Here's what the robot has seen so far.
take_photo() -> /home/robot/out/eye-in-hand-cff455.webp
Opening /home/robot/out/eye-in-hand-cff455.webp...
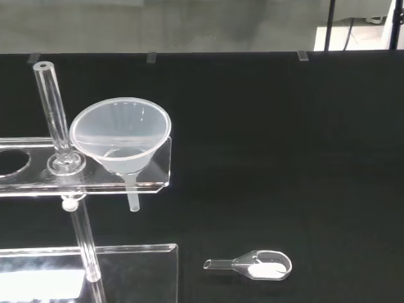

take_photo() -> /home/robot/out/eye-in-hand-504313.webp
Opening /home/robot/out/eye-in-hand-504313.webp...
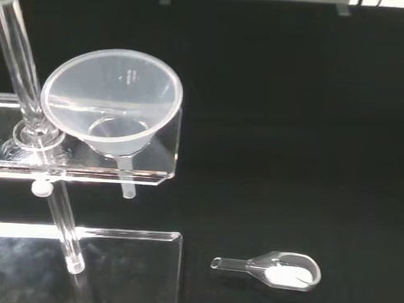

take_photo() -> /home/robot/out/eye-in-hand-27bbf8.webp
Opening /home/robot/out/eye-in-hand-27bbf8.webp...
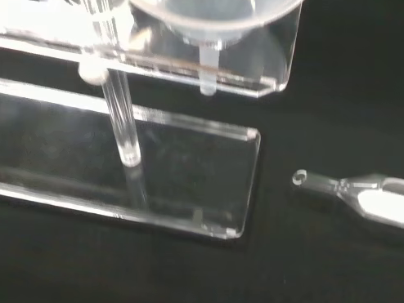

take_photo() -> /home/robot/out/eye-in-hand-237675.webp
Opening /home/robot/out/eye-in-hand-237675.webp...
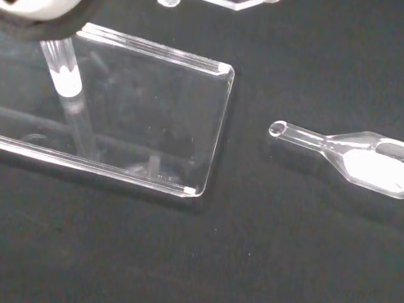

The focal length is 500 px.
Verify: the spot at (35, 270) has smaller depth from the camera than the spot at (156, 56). Yes.
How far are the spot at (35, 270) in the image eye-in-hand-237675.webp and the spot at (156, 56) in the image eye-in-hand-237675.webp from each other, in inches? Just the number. 6.1
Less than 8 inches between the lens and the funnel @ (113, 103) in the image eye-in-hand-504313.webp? No.
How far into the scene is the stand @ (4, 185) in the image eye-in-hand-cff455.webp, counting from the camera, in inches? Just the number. 18.1
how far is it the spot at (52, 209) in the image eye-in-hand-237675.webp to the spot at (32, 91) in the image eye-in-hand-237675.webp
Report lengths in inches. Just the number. 3.0
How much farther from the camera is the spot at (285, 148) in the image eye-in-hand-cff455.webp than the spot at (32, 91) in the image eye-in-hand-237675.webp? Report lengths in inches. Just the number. 18.5
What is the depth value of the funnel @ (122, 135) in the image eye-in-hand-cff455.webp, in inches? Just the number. 19.5
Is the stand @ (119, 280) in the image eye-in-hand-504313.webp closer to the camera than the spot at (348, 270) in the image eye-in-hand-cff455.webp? Yes.
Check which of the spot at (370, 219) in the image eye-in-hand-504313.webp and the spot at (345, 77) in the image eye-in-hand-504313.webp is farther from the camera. spot at (345, 77) in the image eye-in-hand-504313.webp
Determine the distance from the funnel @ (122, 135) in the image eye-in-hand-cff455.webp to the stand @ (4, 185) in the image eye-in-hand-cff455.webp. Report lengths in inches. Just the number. 4.5
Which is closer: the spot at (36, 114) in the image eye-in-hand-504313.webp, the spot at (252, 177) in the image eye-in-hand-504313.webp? spot at (36, 114) in the image eye-in-hand-504313.webp
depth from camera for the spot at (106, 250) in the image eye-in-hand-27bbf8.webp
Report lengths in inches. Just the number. 14.5
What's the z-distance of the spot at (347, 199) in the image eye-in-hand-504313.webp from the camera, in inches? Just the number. 22.3
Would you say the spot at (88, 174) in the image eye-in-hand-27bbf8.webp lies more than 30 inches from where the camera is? No.
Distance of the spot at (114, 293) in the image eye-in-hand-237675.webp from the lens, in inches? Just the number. 11.2
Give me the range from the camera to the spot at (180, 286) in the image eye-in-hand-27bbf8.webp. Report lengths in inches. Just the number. 14.1
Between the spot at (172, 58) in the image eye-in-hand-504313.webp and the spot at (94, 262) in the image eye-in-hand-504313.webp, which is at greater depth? spot at (172, 58) in the image eye-in-hand-504313.webp
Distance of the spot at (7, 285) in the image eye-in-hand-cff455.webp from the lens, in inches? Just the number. 23.2
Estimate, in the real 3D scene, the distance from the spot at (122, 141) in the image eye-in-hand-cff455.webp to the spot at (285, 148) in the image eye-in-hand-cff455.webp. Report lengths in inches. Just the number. 14.3
